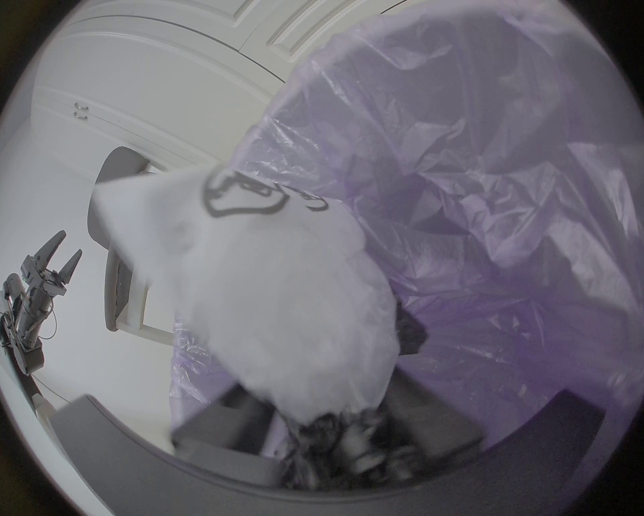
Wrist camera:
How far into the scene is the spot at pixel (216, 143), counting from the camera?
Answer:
44.3 cm
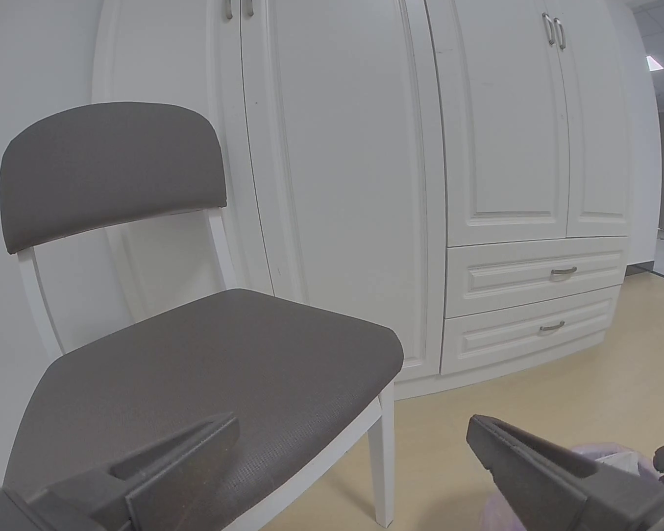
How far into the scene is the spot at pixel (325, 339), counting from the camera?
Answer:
24.3 cm
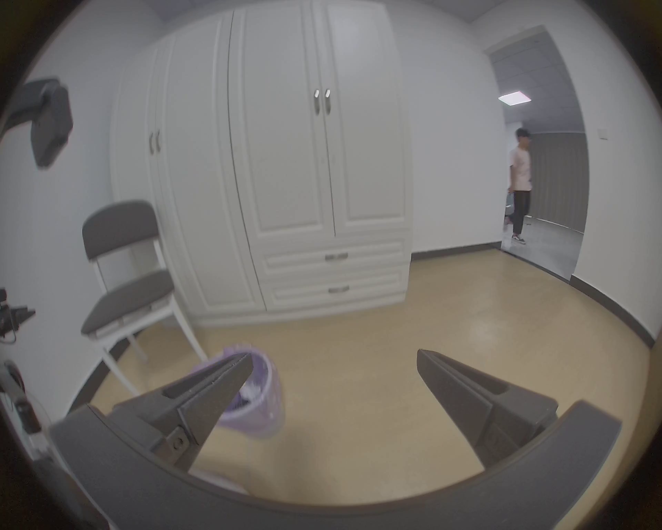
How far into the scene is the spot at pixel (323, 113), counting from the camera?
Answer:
59.9 cm
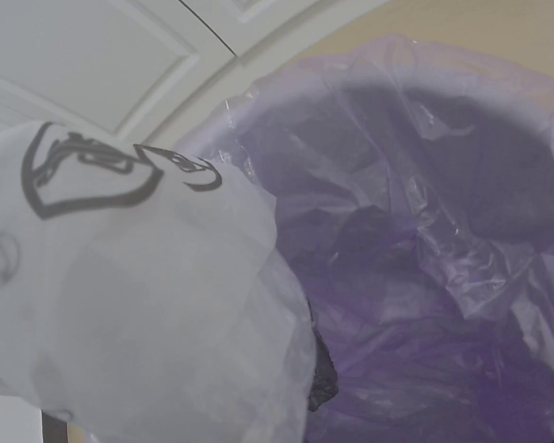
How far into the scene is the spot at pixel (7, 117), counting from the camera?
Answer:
33.3 cm
